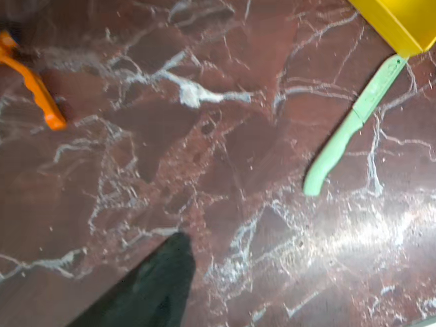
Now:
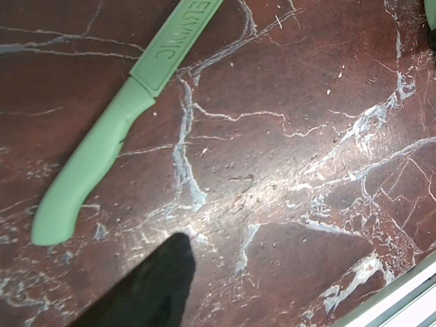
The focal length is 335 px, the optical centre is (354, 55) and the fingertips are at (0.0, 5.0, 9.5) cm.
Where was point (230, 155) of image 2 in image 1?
[397, 165]
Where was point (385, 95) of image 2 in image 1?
out of view
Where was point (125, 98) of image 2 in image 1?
[349, 122]
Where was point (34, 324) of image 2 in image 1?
[296, 241]
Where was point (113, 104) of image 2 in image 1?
[343, 124]
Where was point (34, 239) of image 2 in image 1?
[305, 191]
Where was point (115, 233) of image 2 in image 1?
[335, 199]
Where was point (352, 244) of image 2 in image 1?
out of view
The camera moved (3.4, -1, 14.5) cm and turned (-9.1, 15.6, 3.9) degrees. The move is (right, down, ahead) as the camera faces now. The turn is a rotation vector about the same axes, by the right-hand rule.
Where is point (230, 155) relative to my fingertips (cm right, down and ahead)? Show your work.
Match in image 1: (397, 165)
Lens distortion: small
Without the rotation = (397, 165) rotated by (9.1, -15.6, -3.9) degrees = (311, 108)
Parallax in x = 311 - 230 = 81 px
Pixels from centre = 311 - 354 = -43 px
Depth = (focal length * move right - pixels from centre * move ahead) / parallax = (335 * 3.4 - (-43) * 14.5) / 81 = (1139 - (-623.5)) / 81 = 1762.5 / 81 = 21.8 cm
Right of the camera: about -8.0 cm
Down from the camera: about 6.0 cm
From the fingertips = (right, down, depth) - fingertips = (-8.0, 6.0, 21.8) - (0.0, 5.0, 9.5) = (-8.0, 1.0, 12.3) cm
If I closed now, would that point be between the fingertips? no
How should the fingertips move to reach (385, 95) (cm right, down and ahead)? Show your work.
Match in image 1: out of view, so can't triangulate
Depth by eye: about 27.6 cm
Right of the camera: about 2.6 cm
Down from the camera: about 3.1 cm
From the fingertips = (right, down, depth) - fingertips = (2.6, 3.1, 27.6) - (0.0, 5.0, 9.5) = (2.6, -1.9, 18.1) cm
If I closed now, would that point be between the fingertips? no
